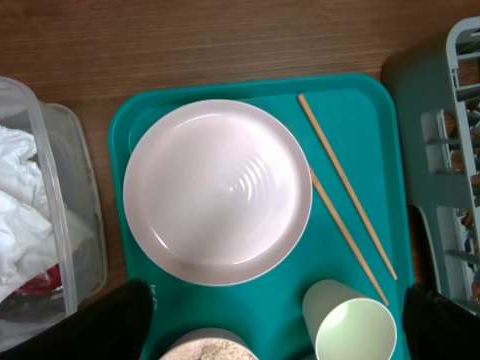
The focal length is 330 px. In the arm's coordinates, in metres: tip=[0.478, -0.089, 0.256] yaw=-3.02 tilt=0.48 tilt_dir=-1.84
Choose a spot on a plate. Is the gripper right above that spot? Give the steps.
Plate: at (216, 189)
Spot straight below the gripper: (230, 209)
Offset right in the image ≈ -0.015 m
Offset up in the image ≈ 0.021 m
Image right, in the arm's axes = (cos(yaw), sin(yaw)) = (cos(-3.02), sin(-3.02)) = (-0.993, -0.121)
Image up, in the arm's axes = (-sin(yaw), cos(yaw)) = (0.121, -0.993)
Move = offset right × image right + offset up × image up = -0.015 × (-0.993, -0.121) + 0.021 × (0.121, -0.993) = (0.017, -0.019) m
Target = tip + move = (0.478, -0.089) + (0.017, -0.019) = (0.495, -0.108) m
Distance to move = √(0.017² + (-0.019)²) = 0.025 m
Lined up (within 0.02 m)? 0.025 ≥ 0.02, so no
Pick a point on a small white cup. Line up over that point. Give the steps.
Small white cup: at (350, 321)
Spot straight below the gripper: (230, 209)
Offset right in the image ≈ 0.109 m
Offset up in the image ≈ -0.100 m
Image right, in the arm's axes = (cos(yaw), sin(yaw)) = (cos(-3.02), sin(-3.02)) = (-0.993, -0.121)
Image up, in the arm's axes = (-sin(yaw), cos(yaw)) = (0.121, -0.993)
Move = offset right × image right + offset up × image up = 0.109 × (-0.993, -0.121) + (-0.100) × (0.121, -0.993) = (-0.120, 0.086) m
Target = tip + move = (0.478, -0.089) + (-0.120, 0.086) = (0.358, -0.003) m
Distance to move = √((-0.120)² + 0.086²) = 0.148 m
Lined up before the move (within 0.02 m)? 0.148 ≥ 0.02, so no
